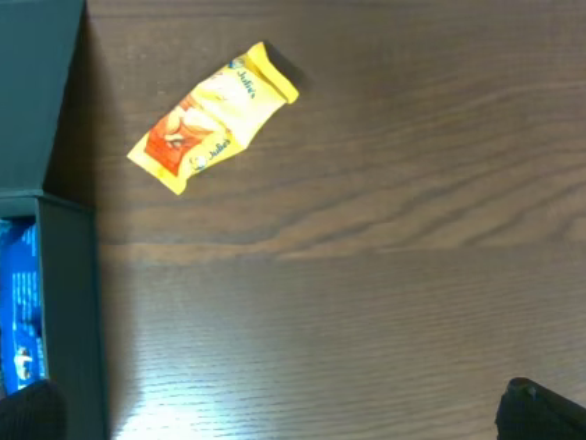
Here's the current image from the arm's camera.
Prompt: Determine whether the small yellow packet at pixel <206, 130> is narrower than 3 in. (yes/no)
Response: yes

